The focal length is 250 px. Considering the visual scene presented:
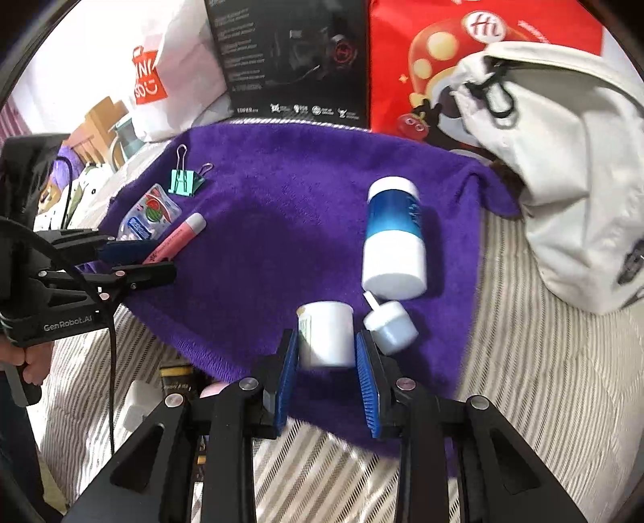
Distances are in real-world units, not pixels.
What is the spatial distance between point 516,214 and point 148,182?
1.225 ft

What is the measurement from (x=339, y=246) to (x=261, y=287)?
6.0 centimetres

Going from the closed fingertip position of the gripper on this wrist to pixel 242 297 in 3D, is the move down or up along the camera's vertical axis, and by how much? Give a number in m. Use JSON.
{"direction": "up", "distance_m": 0.020}

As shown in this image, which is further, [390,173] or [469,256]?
[390,173]

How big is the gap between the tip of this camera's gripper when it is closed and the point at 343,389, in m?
0.028

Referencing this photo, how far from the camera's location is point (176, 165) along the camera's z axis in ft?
0.775

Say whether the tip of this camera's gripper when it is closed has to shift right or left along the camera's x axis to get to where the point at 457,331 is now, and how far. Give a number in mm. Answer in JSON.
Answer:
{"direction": "right", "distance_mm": 62}

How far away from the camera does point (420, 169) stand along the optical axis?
181 mm

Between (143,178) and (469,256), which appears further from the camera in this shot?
(143,178)

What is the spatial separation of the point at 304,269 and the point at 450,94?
0.665ft

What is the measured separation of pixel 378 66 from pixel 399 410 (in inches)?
10.71

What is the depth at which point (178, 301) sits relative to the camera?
160 millimetres

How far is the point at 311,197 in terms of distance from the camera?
0.644 ft

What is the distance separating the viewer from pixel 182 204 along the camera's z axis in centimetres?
21.3

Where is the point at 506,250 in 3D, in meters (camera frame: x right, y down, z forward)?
(0.147, -0.019, 0.163)

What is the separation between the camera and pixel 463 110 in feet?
0.470

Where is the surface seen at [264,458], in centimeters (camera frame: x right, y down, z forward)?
(-3.6, 10.6, 11.0)

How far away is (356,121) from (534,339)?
0.286 metres

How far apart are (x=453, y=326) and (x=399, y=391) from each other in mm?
55

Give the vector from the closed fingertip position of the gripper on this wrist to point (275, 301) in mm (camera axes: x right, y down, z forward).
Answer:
(-34, -19, 25)

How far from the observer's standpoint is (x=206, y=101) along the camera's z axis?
271 millimetres

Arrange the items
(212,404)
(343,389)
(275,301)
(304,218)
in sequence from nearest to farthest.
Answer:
(212,404) → (343,389) → (275,301) → (304,218)

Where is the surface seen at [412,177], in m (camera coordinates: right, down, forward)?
(0.071, -0.080, 0.187)

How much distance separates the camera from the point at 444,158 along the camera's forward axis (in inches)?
6.59

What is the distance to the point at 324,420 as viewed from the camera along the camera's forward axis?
0.104m

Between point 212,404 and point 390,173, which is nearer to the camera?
point 212,404

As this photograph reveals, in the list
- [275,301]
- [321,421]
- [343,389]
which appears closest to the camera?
[321,421]
